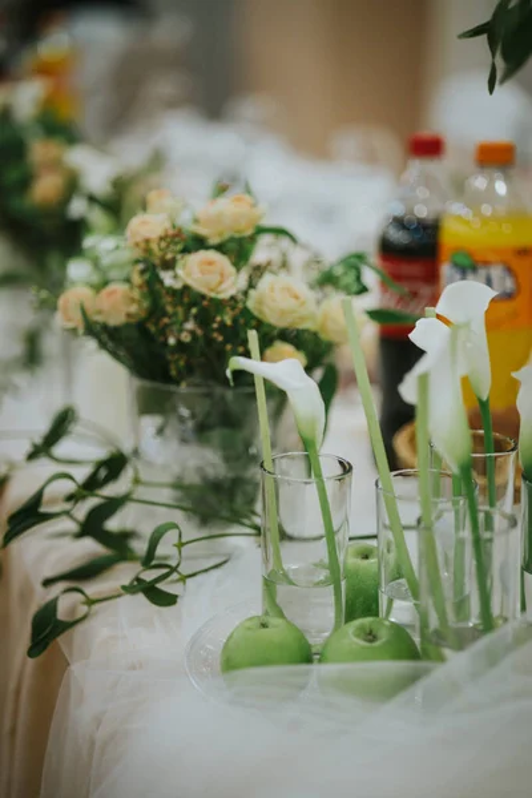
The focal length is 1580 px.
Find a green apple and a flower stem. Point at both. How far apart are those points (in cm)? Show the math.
Green apple: pixel (369, 643), depth ≈ 107.3 cm
Flower stem: pixel (379, 450), depth ≈ 111.0 cm
Offset in the image plane ≈ 13.0 cm
Depth offset = 111.0 − 107.3 = 3.7 cm
Straight-line distance = √(offset in the image plane² + depth offset²) = √(13.0² + 3.7²) = 13.5 cm
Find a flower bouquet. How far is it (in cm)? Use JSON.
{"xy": [204, 326], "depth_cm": 141.1}
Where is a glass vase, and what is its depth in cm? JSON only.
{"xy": [305, 543], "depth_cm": 118.1}
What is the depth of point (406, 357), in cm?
167.2
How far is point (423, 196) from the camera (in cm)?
179.0
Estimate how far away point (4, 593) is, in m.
1.514
